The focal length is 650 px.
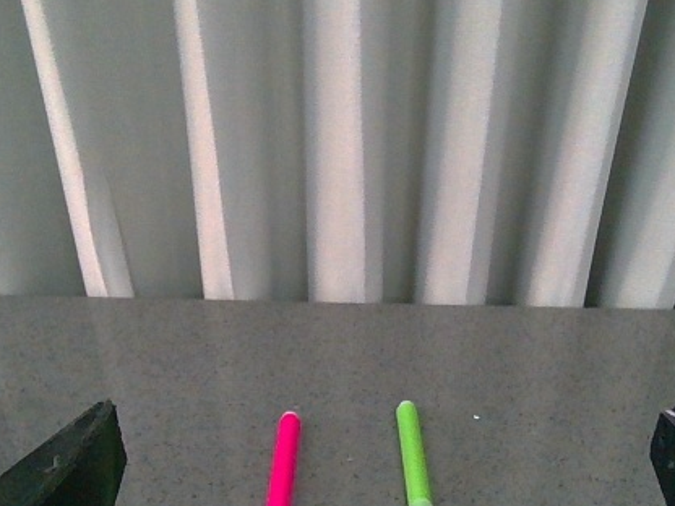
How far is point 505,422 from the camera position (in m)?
0.494

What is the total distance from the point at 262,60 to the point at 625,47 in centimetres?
30.0

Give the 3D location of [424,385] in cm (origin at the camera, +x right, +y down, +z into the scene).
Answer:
(7.2, 11.0, 53.5)

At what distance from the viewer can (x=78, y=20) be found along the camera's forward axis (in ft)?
1.765

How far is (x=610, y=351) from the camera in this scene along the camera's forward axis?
58.4 cm

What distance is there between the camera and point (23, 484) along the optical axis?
76mm

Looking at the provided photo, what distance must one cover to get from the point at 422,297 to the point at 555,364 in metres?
0.158

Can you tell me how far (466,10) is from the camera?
0.525m

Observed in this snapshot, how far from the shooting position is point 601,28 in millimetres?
523

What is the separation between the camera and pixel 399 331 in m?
0.609

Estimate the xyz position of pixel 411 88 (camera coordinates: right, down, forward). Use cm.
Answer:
(6.7, -15.0, 59.8)

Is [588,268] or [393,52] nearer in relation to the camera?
[393,52]

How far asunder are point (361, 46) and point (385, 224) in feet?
0.597

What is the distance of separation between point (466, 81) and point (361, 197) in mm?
136

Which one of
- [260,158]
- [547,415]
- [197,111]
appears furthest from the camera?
[260,158]

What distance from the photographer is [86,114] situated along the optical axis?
1.874 feet

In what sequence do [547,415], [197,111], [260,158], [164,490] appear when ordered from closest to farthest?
[164,490], [547,415], [197,111], [260,158]

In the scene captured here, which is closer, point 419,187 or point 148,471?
point 148,471

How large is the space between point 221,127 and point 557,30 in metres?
0.302

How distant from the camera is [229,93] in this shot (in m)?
0.562

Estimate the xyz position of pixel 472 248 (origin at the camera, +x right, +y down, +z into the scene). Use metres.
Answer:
(0.130, -0.004, 0.624)

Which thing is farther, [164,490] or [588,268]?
[588,268]

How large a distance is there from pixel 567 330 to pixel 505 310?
0.062 metres
